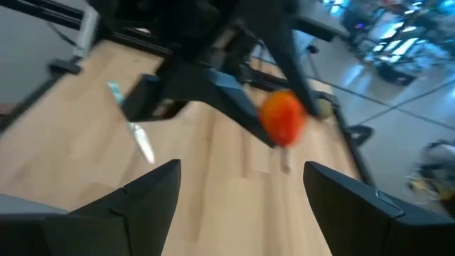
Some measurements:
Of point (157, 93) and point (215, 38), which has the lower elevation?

Point (157, 93).

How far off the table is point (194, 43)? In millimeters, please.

293 mm.

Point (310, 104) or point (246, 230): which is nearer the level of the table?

Point (246, 230).

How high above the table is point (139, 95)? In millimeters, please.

252 mm.

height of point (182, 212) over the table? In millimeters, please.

0 mm.

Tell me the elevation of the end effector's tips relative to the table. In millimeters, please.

282 mm.

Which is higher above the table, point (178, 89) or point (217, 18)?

Point (217, 18).

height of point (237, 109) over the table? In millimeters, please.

276 mm.

